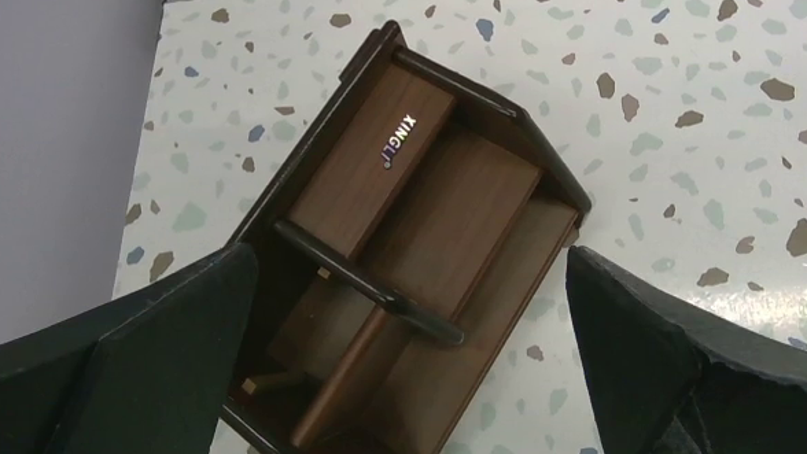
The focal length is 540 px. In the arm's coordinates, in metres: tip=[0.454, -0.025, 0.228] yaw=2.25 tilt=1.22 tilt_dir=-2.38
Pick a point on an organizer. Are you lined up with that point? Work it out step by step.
Organizer: pixel (409, 228)
Where the gripper would land if lowered vertically: (485, 316)
Error right in the image ≈ -0.033 m
Error up in the image ≈ 0.042 m
Image right, in the arm's axes = (cos(yaw), sin(yaw)) = (cos(2.25), sin(2.25)) = (-0.628, 0.778)
Image up, in the arm's axes = (-sin(yaw), cos(yaw)) = (-0.778, -0.628)
Move = error right × image right + error up × image up = -0.033 × (-0.628, 0.778) + 0.042 × (-0.778, -0.628) = (-0.012, -0.052) m
Goal = tip + move = (0.454, -0.025) + (-0.012, -0.052) = (0.442, -0.077) m
Length of the move = √((-0.012)² + (-0.052)²) = 0.053 m
Lined up (within 0.02 m)? 0.053 ≥ 0.02, so no
